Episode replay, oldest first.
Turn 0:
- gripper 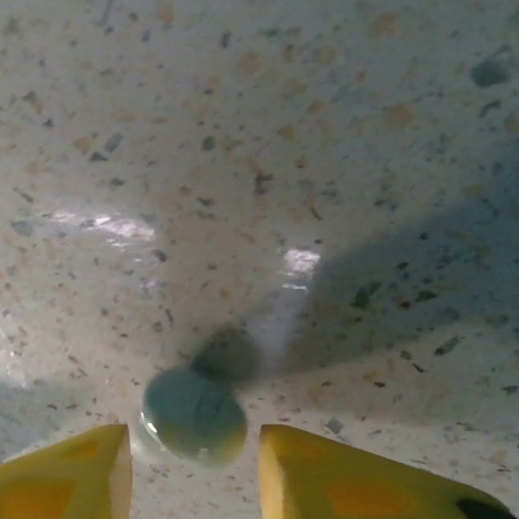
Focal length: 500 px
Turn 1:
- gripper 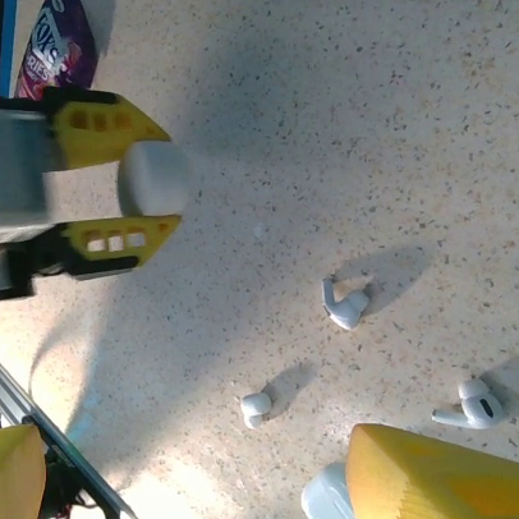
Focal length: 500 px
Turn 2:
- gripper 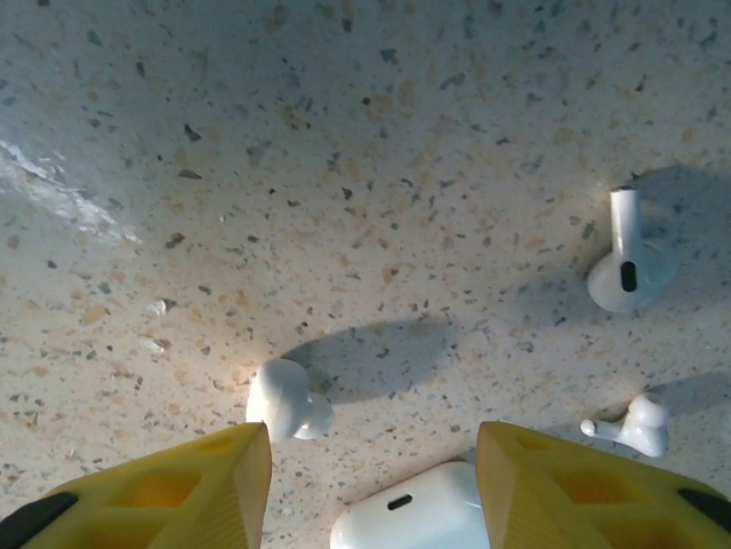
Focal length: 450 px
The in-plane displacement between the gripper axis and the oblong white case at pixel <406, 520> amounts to 1.1cm to the right and 5.6cm down.
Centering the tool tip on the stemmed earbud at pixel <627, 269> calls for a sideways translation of 6.0cm to the right.
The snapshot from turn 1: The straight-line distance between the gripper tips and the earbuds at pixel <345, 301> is 20.2cm.
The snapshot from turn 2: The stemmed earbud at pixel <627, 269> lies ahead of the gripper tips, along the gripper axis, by 2.7cm.
